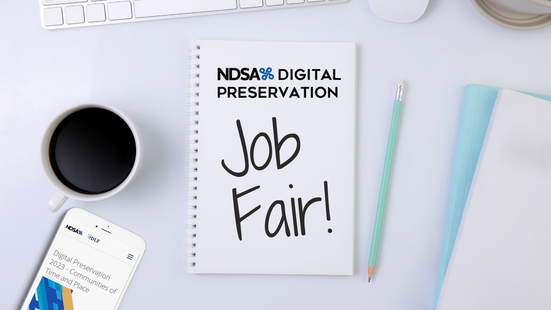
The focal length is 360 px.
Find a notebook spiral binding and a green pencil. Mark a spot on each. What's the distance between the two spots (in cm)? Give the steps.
Notebook spiral binding: pixel (192, 154), depth ≈ 33.6 cm
Green pencil: pixel (385, 181), depth ≈ 33.8 cm
Offset in the image plane ≈ 18.4 cm
Depth offset = 33.8 - 33.6 = 0.2 cm
Distance = sqrt(offset in the image plane^2 + depth offset^2) = sqrt(18.4^2 + 0.2^2) = 18.4 cm
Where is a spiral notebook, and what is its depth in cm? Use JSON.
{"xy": [270, 158], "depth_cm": 33.7}
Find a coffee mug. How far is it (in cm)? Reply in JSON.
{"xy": [89, 153], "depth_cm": 31.2}
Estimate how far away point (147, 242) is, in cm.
33.9
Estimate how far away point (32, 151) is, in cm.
34.3
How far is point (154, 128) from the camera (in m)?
0.341
